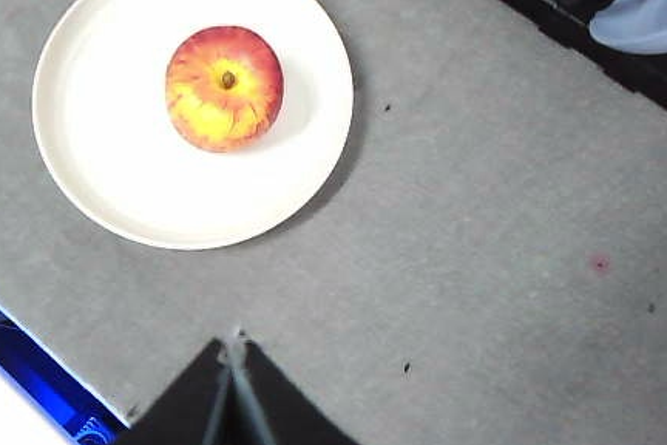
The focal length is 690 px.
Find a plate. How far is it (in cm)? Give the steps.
Location: (119, 161)
Opposite edges: (33, 100), (354, 100)
Apparent span = 354 - 33 = 321 px
True span ~ 20.4 cm
Depth = focal length * true span / apparent span = 690 * 20.4 / 321 = 43.9 cm
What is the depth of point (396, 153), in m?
0.445
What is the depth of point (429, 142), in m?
0.446
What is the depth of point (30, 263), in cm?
43.4
